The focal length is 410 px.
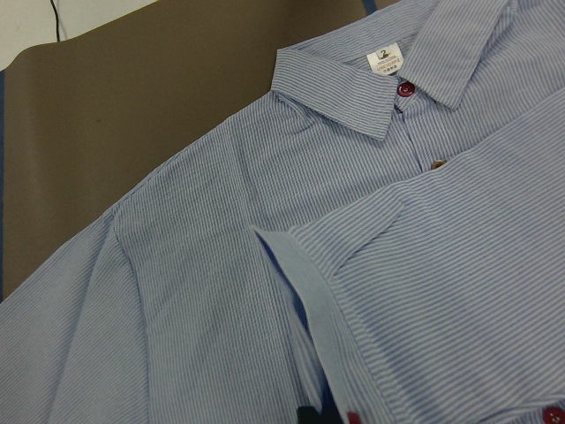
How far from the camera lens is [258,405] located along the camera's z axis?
286 mm

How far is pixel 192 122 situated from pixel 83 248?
0.15 m

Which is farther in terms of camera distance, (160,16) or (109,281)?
(160,16)

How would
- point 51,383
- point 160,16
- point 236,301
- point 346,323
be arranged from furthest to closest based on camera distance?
point 160,16 → point 51,383 → point 236,301 → point 346,323

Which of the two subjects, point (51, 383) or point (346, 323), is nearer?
point (346, 323)

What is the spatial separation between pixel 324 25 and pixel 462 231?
0.21 meters

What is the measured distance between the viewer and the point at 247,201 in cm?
33.1

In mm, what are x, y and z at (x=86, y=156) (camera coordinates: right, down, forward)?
(-191, -52, 396)

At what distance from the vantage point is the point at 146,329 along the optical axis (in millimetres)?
326

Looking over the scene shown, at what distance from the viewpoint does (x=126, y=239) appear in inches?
13.95

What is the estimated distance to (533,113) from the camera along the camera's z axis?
0.940ft

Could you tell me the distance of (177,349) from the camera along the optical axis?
314 mm

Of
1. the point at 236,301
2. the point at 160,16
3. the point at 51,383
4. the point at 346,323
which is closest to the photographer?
the point at 346,323

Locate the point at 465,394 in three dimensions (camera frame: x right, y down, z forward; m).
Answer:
(0.111, 0.112, 0.249)

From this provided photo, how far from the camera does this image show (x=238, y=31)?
38.8cm

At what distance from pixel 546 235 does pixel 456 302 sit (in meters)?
0.08

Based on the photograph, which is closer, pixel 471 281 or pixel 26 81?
pixel 471 281

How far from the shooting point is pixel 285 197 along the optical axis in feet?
1.07

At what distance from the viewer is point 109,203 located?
0.37m

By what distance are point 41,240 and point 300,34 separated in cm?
30.6

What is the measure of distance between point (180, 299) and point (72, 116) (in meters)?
0.23

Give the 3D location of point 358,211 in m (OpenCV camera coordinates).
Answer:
(0.056, 0.001, 0.303)

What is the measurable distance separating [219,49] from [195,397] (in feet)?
1.00
